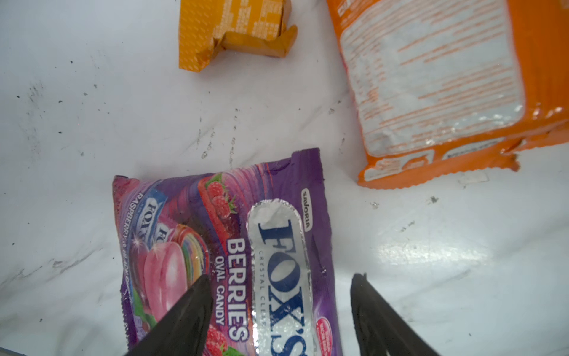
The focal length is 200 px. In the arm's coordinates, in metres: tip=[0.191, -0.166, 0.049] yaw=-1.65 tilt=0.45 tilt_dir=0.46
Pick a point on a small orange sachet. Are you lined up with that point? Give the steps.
Small orange sachet: at (234, 30)
Spot straight below the gripper: (280, 288)
Gap right in the image ≈ -0.033 m
Gap up in the image ≈ 0.126 m
Image right, in the arm's axes = (cos(yaw), sin(yaw)) = (cos(-1.65), sin(-1.65)) = (-0.079, -0.997)
Image up, in the arm's axes = (-sin(yaw), cos(yaw)) = (0.997, -0.079)
Move = gap right × image right + gap up × image up = -0.033 × (-0.079, -0.997) + 0.126 × (0.997, -0.079) = (0.128, 0.023) m
Target = tip + move = (0.191, -0.166) + (0.128, 0.023) = (0.319, -0.143) m
Distance to move = √(0.128² + 0.023²) = 0.130 m
Lined up (within 0.02 m)? 0.130 ≥ 0.02, so no
